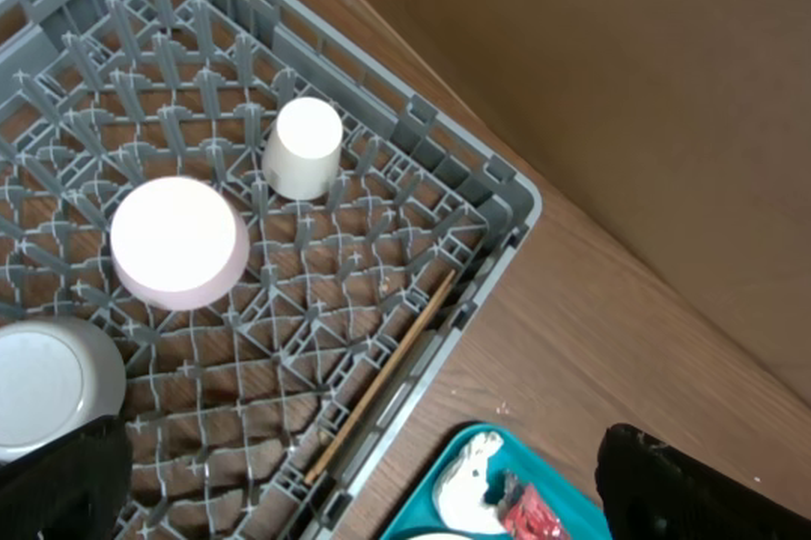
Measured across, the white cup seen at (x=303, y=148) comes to 6.5cm.
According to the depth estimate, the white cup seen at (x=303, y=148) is 42.0cm from the camera.
